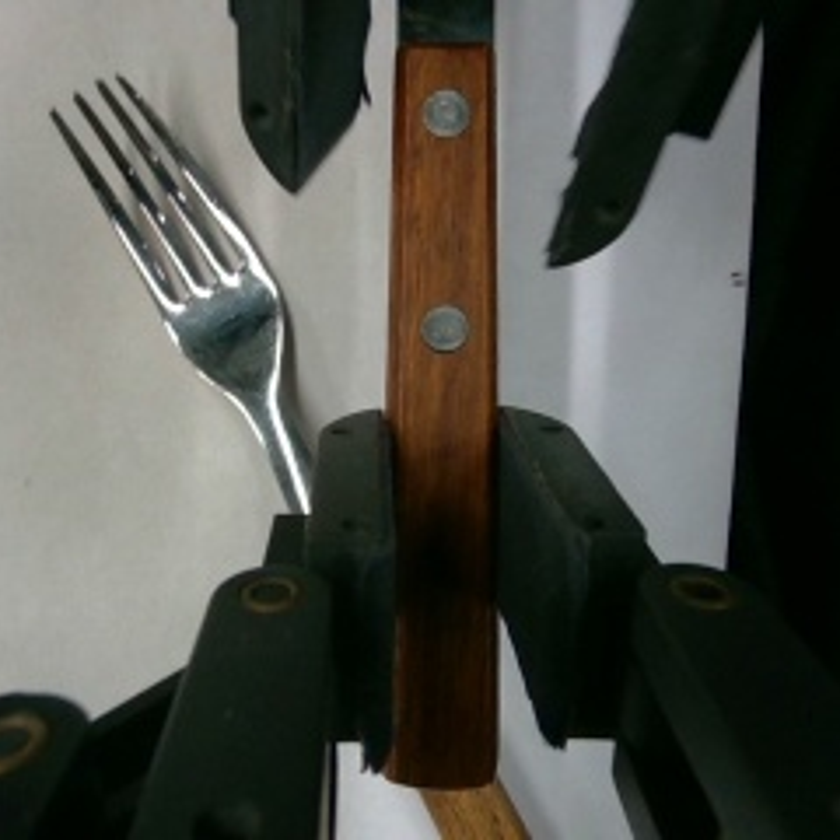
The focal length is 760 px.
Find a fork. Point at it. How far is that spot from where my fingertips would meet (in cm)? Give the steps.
Where the fingertips would meet: pixel (442, 470), depth ≈ 11.4 cm
Fork: pixel (201, 267), depth ≈ 15.7 cm
Forward = object depth − fingertip depth = 15.7 − 11.4 = 4.3 cm
Right of the fingertips ≈ -4.6 cm
Down from the fingertips ≈ -3.9 cm
Straight-line distance = √(forward² + right² + down²) = √(4.3² + (-4.6)² + (-3.9)²) = 7.4 cm
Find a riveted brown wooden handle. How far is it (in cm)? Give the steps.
Location: (442, 285)
Edge pixels: (390, 416), (495, 416)
Size in pixels = 495 − 390 = 105 px
Real size ≈ 1.2 cm
Depth = focal length × real size / size in pixels = 760 × 1.2 / 105 = 8.7 cm
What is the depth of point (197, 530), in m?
0.16
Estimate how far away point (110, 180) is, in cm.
15.9
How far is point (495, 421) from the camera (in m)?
0.09
